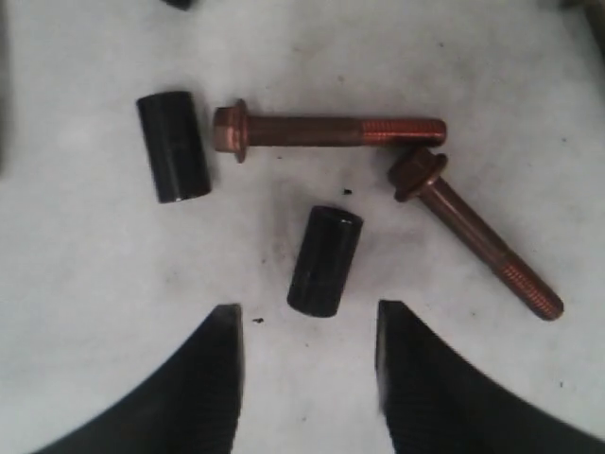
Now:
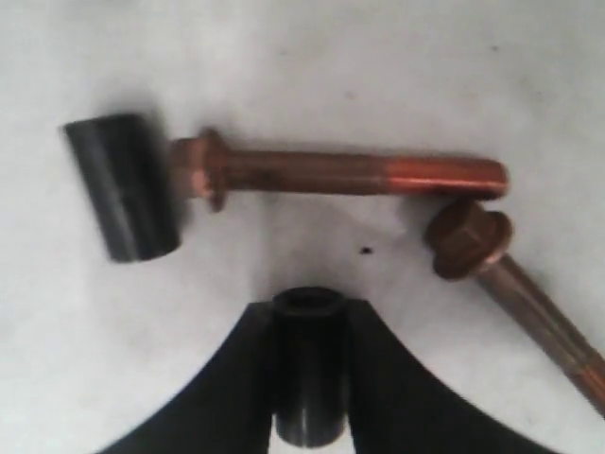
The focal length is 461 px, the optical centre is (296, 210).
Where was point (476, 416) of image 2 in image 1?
on the gripper
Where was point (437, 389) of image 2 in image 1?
on the gripper
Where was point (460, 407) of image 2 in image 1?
on the gripper
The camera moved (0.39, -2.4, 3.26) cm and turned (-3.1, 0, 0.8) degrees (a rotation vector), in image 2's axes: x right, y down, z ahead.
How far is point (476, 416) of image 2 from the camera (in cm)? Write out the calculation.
Same point in image 1: it moves with the camera, so can't triangulate
Depth by eye: about 6.9 cm
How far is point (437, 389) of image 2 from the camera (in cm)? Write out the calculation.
Same point in image 1: it moves with the camera, so can't triangulate
Depth by eye: about 7.7 cm
